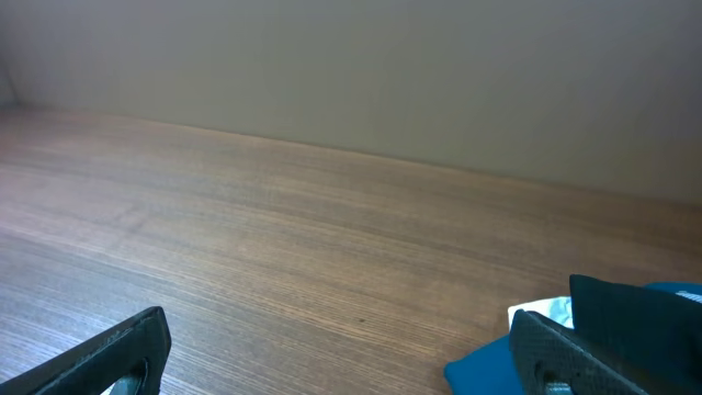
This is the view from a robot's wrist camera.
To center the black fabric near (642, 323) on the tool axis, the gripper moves 23 centimetres to the right and 14 centimetres down.
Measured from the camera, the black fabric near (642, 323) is 28 centimetres away.
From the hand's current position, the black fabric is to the right.
